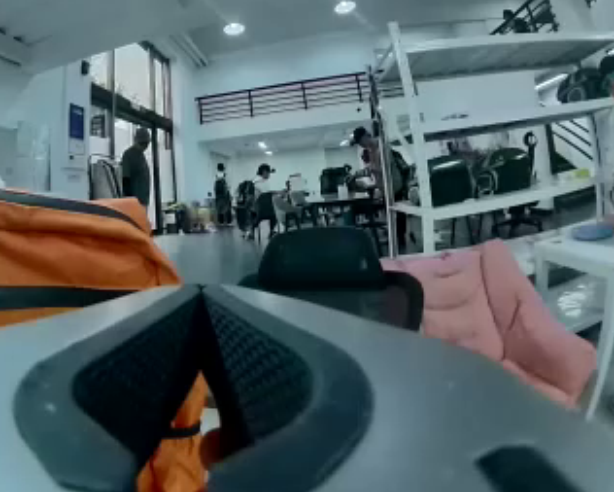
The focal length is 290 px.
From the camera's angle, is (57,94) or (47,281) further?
(57,94)

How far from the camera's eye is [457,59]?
154.7 centimetres

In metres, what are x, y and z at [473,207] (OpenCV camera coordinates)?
(0.833, -0.146, 1.506)

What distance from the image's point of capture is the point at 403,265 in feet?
4.806

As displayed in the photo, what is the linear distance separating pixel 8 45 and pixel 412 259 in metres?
3.617

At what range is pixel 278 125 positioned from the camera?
5406 mm

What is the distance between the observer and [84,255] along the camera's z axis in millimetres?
175

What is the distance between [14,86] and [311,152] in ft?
18.901

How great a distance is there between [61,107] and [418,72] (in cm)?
362.7

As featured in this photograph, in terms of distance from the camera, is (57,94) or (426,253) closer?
(426,253)

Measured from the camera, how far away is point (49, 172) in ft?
7.439

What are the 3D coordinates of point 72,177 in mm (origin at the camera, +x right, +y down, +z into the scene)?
(-2668, -627, 2651)

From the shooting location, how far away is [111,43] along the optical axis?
5.585ft

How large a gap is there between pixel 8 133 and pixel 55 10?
1.147 meters

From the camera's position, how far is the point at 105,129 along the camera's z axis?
3.557 m

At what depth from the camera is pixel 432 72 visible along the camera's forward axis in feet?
5.934

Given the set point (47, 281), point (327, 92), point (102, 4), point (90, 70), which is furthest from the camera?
point (327, 92)

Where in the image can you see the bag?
(168, 481)
